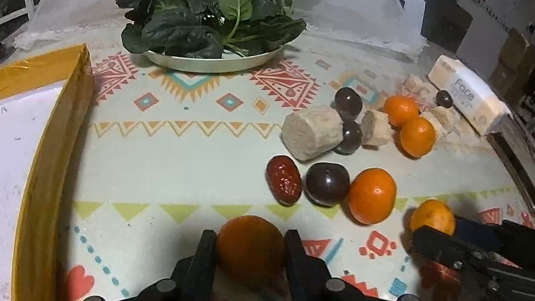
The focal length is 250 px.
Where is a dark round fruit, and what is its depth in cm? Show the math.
Pixel: (327, 181)
Edges: (323, 205), (330, 163)
Apparent span = √((330 - 323)² + (205 - 163)²) = 43 px
Actual span ≈ 2.6 cm
Distance from the camera = focal length · actual span / apparent span = 250 · 2.6 / 43 = 15.1 cm
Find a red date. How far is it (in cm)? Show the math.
Pixel: (284, 179)
Edges: (275, 156), (293, 203)
Apparent span = √((293 - 275)² + (203 - 156)²) = 50 px
Actual span ≈ 3.0 cm
Distance from the camera = focal length · actual span / apparent span = 250 · 3.0 / 50 = 15.0 cm
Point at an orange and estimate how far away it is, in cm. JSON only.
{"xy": [372, 192], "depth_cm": 12.9}
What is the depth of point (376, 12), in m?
0.312
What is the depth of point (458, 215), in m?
0.168
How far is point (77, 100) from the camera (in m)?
0.150
